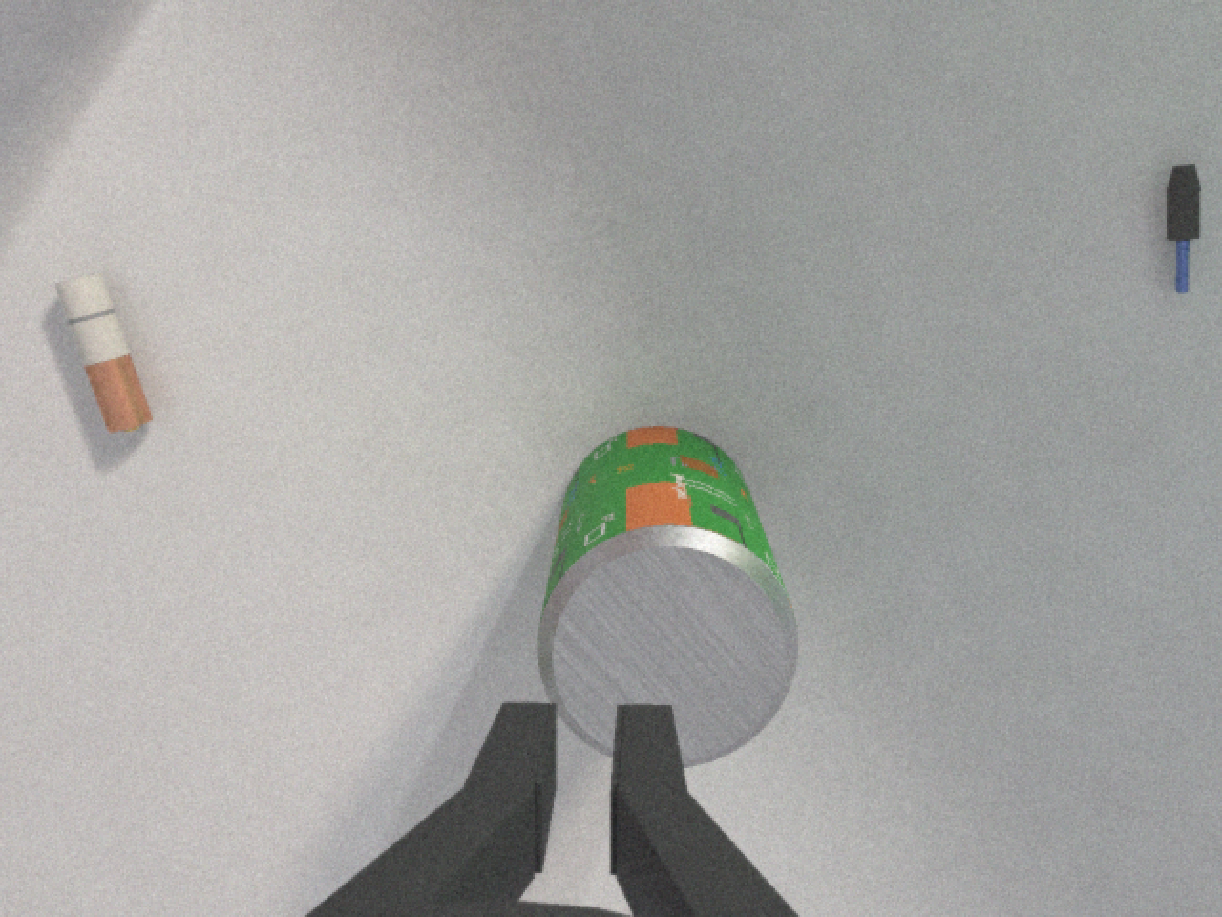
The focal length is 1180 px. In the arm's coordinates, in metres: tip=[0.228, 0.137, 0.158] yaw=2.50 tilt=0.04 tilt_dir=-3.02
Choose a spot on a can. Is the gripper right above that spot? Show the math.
Can: pixel (665, 597)
Spot straight below the gripper: (610, 417)
Error right in the image ~ 0.017 m
Error up in the image ~ -0.019 m
Image right, in the arm's axes = (cos(yaw), sin(yaw)) = (cos(2.50), sin(2.50)) = (-0.801, 0.598)
Image up, in the arm's axes = (-sin(yaw), cos(yaw)) = (-0.598, -0.801)
Move = error right * image right + error up * image up = 0.017 * (-0.801, 0.598) + (-0.019) * (-0.598, -0.801) = (-0.002, 0.025) m
Target = tip + move = (0.228, 0.137) + (-0.002, 0.025) = (0.226, 0.162) m
Distance to move = sqrt((-0.002)**2 + 0.025**2) = 0.025 m
Lined up (within 0.02 m)? 0.025 >= 0.02, so no
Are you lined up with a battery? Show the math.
Battery: pixel (104, 352)
Spot straight below the gripper: (610, 417)
Error right in the image ~ -0.161 m
Error up in the image ~ 0.021 m
Image right, in the arm's axes = (cos(yaw), sin(yaw)) = (cos(2.50), sin(2.50)) = (-0.801, 0.598)
Image up, in the arm's axes = (-sin(yaw), cos(yaw)) = (-0.598, -0.801)
Move = error right * image right + error up * image up = -0.161 * (-0.801, 0.598) + 0.021 * (-0.598, -0.801) = (0.116, -0.113) m
Target = tip + move = (0.228, 0.137) + (0.116, -0.113) = (0.344, 0.024) m
Distance to move = sqrt(0.116**2 + (-0.113)**2) = 0.162 m
Lined up (within 0.02 m)? 0.162 >= 0.02, so no
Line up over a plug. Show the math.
Plug: pixel (1182, 218)
Spot straight below the gripper: (610, 417)
Error right in the image ~ 0.186 m
Error up in the image ~ 0.072 m
Image right, in the arm's axes = (cos(yaw), sin(yaw)) = (cos(2.50), sin(2.50)) = (-0.801, 0.598)
Image up, in the arm's axes = (-sin(yaw), cos(yaw)) = (-0.598, -0.801)
Move = error right * image right + error up * image up = 0.186 * (-0.801, 0.598) + 0.072 * (-0.598, -0.801) = (-0.192, 0.054) m
Target = tip + move = (0.228, 0.137) + (-0.192, 0.054) = (0.036, 0.191) m
Distance to move = sqrt((-0.192)**2 + 0.054**2) = 0.199 m
Lined up to begin with (within 0.02 m)? 0.199 >= 0.02, so no
